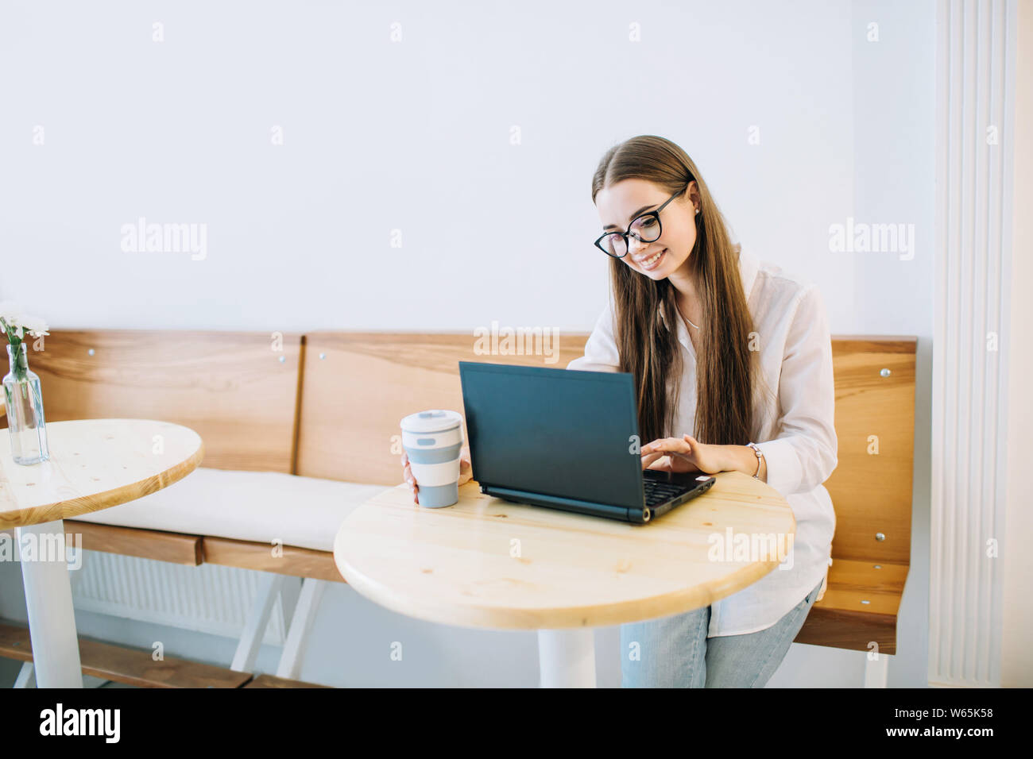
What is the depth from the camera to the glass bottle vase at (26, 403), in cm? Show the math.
Opposite edges: (17, 345), (31, 465)
Real span parallel to the image plane ≈ 24.4 cm
Apparent span = √((31 - 17)² + (465 - 345)²) = 121 px
Focal length ≈ 760 px
Distance from the camera = focal length × real span / apparent span = 760 × 24.4 / 121 = 153.3 cm
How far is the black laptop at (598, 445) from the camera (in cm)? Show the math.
Opposite edges: (470, 459), (714, 478)
Real span parallel to the image plane ≈ 33.9 cm
Apparent span = √((714 - 470)² + (478 - 459)²) = 245 px
Distance from the camera = focal length × real span / apparent span = 760 × 33.9 / 245 = 105.2 cm
